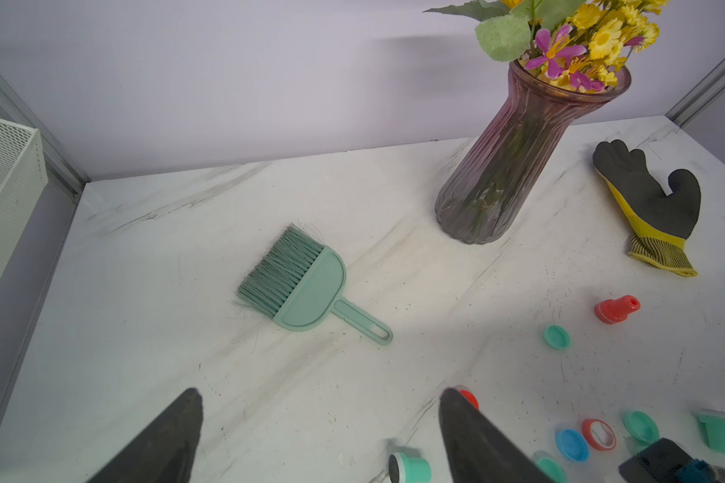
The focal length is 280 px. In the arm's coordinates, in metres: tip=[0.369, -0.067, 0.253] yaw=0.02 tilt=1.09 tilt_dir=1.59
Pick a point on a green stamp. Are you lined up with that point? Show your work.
Green stamp: pixel (408, 470)
Where the gripper would land if it went straight down: (324, 441)
Error right in the picture ~ 0.077 m
Error up in the picture ~ -0.022 m
Picture right, in the arm's axes = (cos(yaw), sin(yaw)) = (cos(0.02), sin(0.02)) = (1.000, 0.020)
Picture up, in the arm's axes = (-sin(yaw), cos(yaw)) = (-0.020, 1.000)
Move = error right * picture right + error up * picture up = 0.077 * (1.000, 0.020) + (-0.022) * (-0.020, 1.000) = (0.077, -0.020) m
New position = tip + move = (0.369, -0.067) + (0.077, -0.020) = (0.446, -0.087) m
Distance to move = sqrt(0.077**2 + (-0.020)**2) = 0.080 m
Lined up (within 0.02 m)? 0.080 >= 0.02, so no
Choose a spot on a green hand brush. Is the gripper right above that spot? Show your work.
Green hand brush: pixel (302, 289)
Where the gripper would land if it went straight down: (324, 441)
Error right in the picture ~ -0.028 m
Error up in the picture ~ 0.154 m
Picture right, in the arm's axes = (cos(yaw), sin(yaw)) = (cos(0.02), sin(0.02)) = (1.000, 0.020)
Picture up, in the arm's axes = (-sin(yaw), cos(yaw)) = (-0.020, 1.000)
Move = error right * picture right + error up * picture up = -0.028 * (1.000, 0.020) + 0.154 * (-0.020, 1.000) = (-0.031, 0.153) m
New position = tip + move = (0.369, -0.067) + (-0.031, 0.153) = (0.338, 0.086) m
Distance to move = sqrt((-0.031)**2 + 0.153**2) = 0.156 m
Lined up (within 0.02 m)? 0.156 >= 0.02, so no
